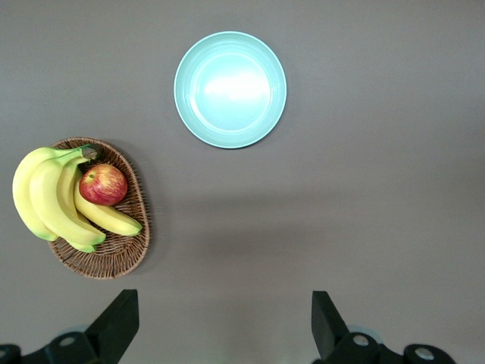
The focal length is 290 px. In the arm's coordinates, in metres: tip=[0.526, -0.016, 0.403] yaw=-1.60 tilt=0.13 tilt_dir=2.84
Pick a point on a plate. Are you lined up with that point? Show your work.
Plate: at (231, 89)
Going straight down, the gripper lands at: (246, 172)
Error right in the image ~ -0.025 m
Error up in the image ~ 0.153 m
Image right, in the arm's axes = (cos(yaw), sin(yaw)) = (cos(-1.60), sin(-1.60)) = (-0.029, -1.000)
Image up, in the arm's axes = (-sin(yaw), cos(yaw)) = (1.000, -0.029)
Move = error right * image right + error up * image up = -0.025 * (-0.029, -1.000) + 0.153 * (1.000, -0.029) = (0.154, 0.021) m
Target = tip + move = (0.526, -0.016) + (0.154, 0.021) = (0.680, 0.005) m
Distance to move = sqrt(0.154**2 + 0.021**2) = 0.155 m
Lined up (within 0.02 m)? 0.155 >= 0.02, so no
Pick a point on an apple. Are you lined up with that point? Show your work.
Apple: at (104, 184)
Going straight down, the gripper lands at: (246, 172)
Error right in the image ~ -0.249 m
Error up in the image ~ -0.006 m
Image right, in the arm's axes = (cos(yaw), sin(yaw)) = (cos(-1.60), sin(-1.60)) = (-0.029, -1.000)
Image up, in the arm's axes = (-sin(yaw), cos(yaw)) = (1.000, -0.029)
Move = error right * image right + error up * image up = -0.249 * (-0.029, -1.000) + (-0.006) * (1.000, -0.029) = (0.001, 0.249) m
Target = tip + move = (0.526, -0.016) + (0.001, 0.249) = (0.527, 0.233) m
Distance to move = sqrt(0.001**2 + 0.249**2) = 0.249 m
Lined up (within 0.02 m)? 0.249 >= 0.02, so no
